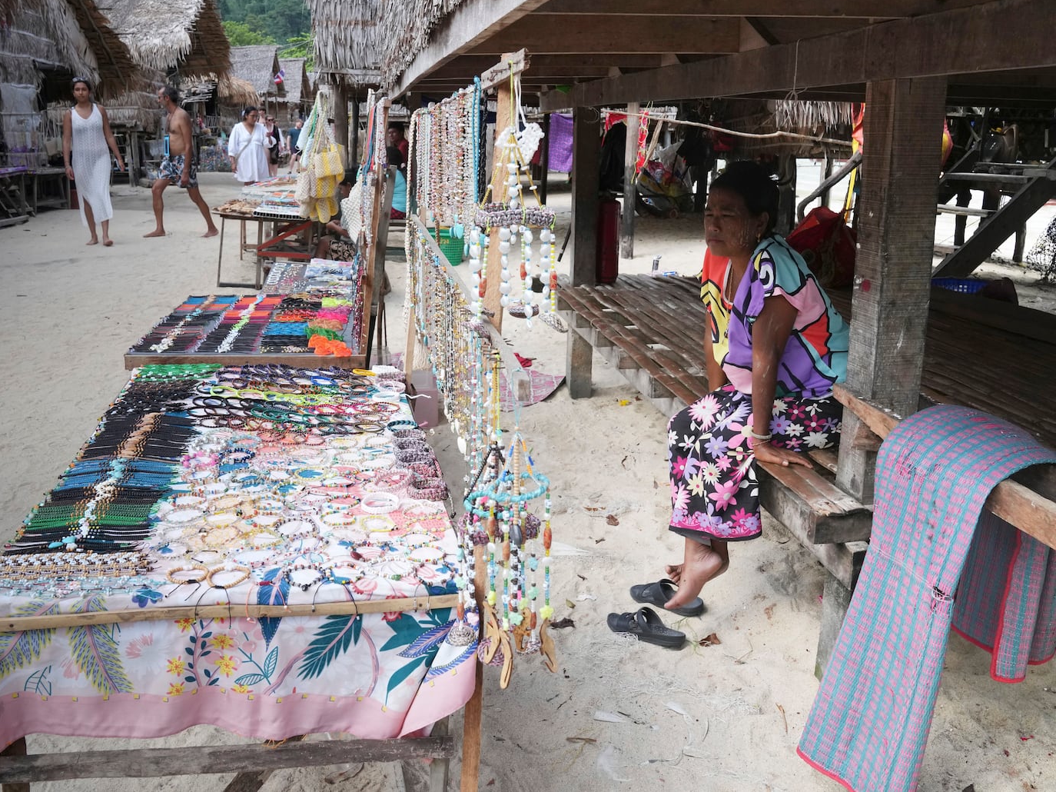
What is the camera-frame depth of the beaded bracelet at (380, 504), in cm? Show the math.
Opposite edges: (360, 504), (400, 501)
Actual size parallel to the image plane: about 11.6 cm
Size in pixels = sqrt((400 - 360)^2 + (504 - 501)^2) = 40 px
Focal length: about 840 px
Depth = focal length * actual size / size in pixels = 840 * 11.6 / 40 = 243.6 cm
